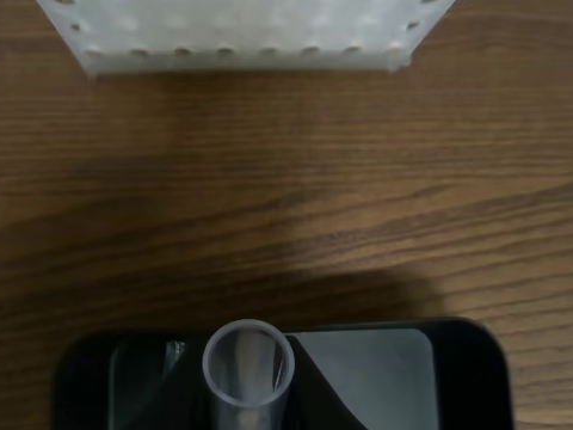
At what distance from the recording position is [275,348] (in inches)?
3.36

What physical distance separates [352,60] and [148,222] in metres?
0.147

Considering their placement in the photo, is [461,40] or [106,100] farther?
[461,40]

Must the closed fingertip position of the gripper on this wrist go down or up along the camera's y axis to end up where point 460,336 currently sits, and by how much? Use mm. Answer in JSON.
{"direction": "down", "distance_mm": 21}

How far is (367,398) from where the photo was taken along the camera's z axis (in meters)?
0.202

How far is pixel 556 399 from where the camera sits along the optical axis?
0.723 ft

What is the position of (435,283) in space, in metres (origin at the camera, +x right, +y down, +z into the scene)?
(0.080, 0.038, 0.220)

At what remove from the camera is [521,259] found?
0.758 ft

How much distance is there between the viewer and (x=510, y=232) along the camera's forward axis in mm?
233

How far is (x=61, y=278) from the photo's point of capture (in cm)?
18.8

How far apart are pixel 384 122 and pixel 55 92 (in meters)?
0.188

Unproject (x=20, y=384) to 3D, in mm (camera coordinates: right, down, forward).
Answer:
(-131, 84, 176)

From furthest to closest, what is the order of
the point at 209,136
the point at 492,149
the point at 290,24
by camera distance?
1. the point at 492,149
2. the point at 209,136
3. the point at 290,24

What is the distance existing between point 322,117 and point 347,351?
0.129m

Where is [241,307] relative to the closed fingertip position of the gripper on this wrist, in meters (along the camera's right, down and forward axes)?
(-0.013, 0.012, 0.105)

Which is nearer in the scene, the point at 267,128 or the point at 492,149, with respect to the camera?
the point at 267,128

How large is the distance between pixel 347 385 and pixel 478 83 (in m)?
0.192

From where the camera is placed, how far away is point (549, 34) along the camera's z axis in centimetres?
26.0

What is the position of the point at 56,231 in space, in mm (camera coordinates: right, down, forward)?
(-121, 9, 191)

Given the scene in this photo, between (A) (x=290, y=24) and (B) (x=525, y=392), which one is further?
(B) (x=525, y=392)

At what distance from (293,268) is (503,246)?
0.395 ft

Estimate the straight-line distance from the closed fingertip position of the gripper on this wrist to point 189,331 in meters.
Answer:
0.108

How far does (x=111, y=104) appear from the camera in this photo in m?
0.207

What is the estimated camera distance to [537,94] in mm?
251

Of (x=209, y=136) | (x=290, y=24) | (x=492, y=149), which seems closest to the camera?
(x=290, y=24)

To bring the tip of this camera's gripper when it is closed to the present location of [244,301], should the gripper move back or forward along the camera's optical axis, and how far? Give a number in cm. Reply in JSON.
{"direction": "forward", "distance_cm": 10.6}

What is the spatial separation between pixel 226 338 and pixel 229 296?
0.367 ft
